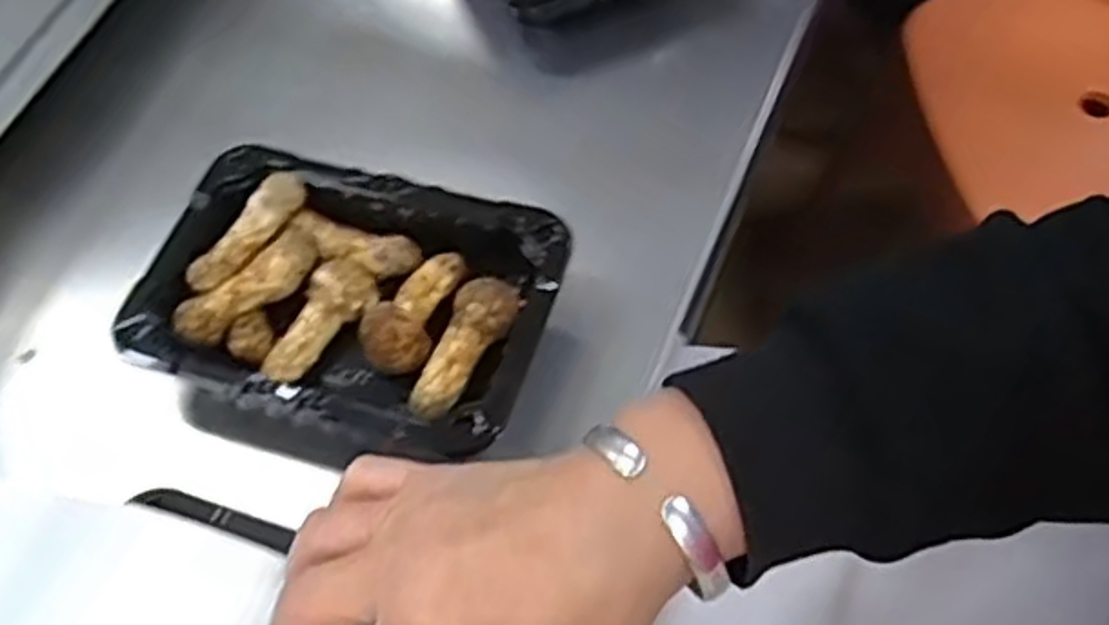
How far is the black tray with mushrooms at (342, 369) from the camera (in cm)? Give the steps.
Edge pixels: (160, 246), (530, 367)
True size ≈ 18.2 cm
Size in the image = sqrt((530 - 160)^2 + (367 - 246)^2) = 389 px
Focal length ≈ 1010 px
Distance = focal length * true size / size in the image = 1010 * 18.2 / 389 = 47.3 cm
